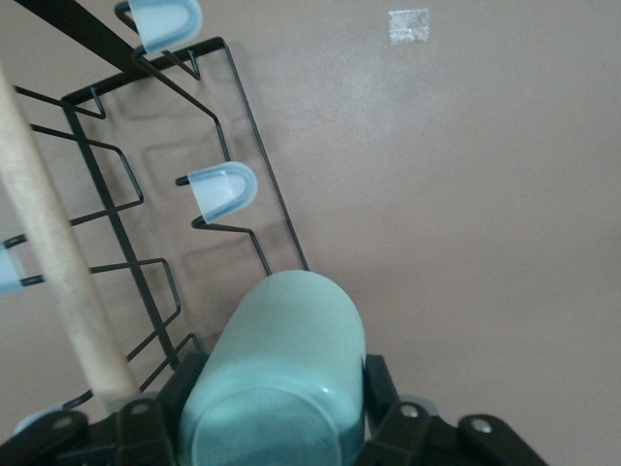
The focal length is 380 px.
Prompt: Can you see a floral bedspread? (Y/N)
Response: N

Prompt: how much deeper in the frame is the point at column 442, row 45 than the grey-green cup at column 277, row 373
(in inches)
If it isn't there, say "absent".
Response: 6.9 inches

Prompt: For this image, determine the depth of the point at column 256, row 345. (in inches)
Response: 4.7 inches

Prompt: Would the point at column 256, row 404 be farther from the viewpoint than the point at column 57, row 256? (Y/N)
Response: N

